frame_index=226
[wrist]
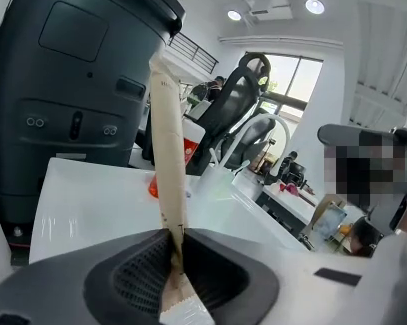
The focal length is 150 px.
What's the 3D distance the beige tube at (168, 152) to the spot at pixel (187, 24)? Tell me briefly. approx 259.0 inches
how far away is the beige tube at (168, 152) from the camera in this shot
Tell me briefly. About 4.0 inches from the camera.
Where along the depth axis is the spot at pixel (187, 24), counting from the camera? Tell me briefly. It's about 171.1 inches away.
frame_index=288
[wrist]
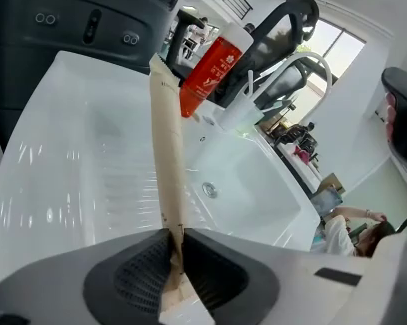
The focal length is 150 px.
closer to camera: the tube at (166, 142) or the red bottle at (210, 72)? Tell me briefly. the tube
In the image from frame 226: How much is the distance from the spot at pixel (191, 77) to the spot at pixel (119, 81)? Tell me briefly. I get 238.5 inches.
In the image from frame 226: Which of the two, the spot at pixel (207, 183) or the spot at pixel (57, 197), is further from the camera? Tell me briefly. Looks like the spot at pixel (207, 183).
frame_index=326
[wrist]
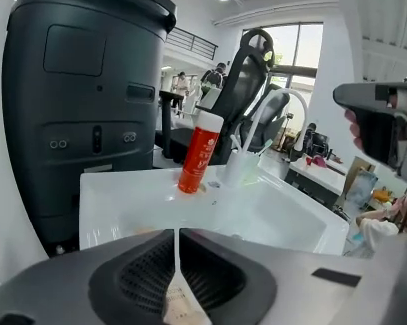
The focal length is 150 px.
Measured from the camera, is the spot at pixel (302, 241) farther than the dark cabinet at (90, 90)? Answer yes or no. yes
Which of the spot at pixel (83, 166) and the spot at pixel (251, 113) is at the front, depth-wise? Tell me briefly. It's the spot at pixel (83, 166).
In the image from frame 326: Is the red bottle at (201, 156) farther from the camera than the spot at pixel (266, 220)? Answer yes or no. no
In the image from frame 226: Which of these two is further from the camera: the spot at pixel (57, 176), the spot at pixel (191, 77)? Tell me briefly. The more distant is the spot at pixel (191, 77).
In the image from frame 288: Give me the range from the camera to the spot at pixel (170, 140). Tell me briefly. About 4.1 inches from the camera.
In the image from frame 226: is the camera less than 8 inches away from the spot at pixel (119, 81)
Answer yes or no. no
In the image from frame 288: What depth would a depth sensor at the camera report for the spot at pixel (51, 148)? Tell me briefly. Somewhere near 4.0 inches.
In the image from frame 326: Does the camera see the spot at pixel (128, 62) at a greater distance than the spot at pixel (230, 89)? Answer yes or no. no
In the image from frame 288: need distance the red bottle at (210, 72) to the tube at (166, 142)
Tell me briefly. 8.9 inches or so.
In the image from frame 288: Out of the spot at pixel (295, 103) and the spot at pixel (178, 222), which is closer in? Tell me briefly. the spot at pixel (178, 222)
